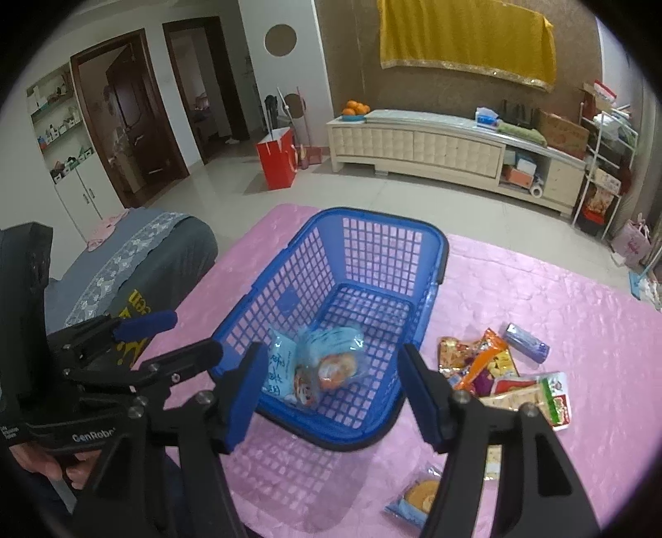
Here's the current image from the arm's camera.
farthest of the pink quilted tablecloth at [538, 289] and the spot at [164, 176]: spot at [164, 176]
